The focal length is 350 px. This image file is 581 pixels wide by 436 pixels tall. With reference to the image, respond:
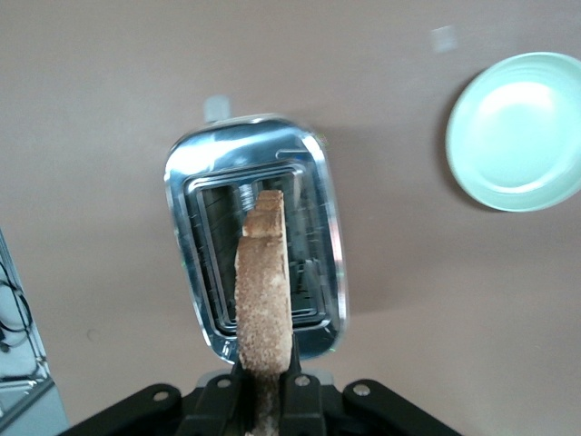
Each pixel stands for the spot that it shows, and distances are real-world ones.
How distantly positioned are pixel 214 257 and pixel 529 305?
1.559 feet

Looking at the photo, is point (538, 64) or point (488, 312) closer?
point (538, 64)

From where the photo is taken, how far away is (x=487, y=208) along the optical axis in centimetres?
49.4

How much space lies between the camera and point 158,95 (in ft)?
1.590

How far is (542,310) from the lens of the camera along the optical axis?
52.2cm

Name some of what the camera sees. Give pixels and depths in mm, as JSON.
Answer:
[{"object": "toaster", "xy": [218, 156], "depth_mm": 317}, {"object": "pale green plate", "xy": [517, 132], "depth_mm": 462}]

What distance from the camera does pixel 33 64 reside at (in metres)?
0.485

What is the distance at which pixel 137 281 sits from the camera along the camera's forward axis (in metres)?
0.549

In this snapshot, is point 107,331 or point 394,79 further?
point 107,331

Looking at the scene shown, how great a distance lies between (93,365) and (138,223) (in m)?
0.270

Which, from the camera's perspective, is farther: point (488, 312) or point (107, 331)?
point (107, 331)

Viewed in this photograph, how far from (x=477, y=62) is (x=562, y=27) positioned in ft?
0.345

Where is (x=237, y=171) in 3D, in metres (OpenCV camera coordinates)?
(-0.051, -0.046, 0.318)

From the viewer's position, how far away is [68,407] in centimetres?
61.3

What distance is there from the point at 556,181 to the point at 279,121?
1.307ft

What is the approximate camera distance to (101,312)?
0.566 meters

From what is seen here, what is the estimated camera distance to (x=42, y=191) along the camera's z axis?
52.5cm

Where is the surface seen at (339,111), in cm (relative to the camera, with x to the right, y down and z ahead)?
(6.3, -15.0, 47.7)
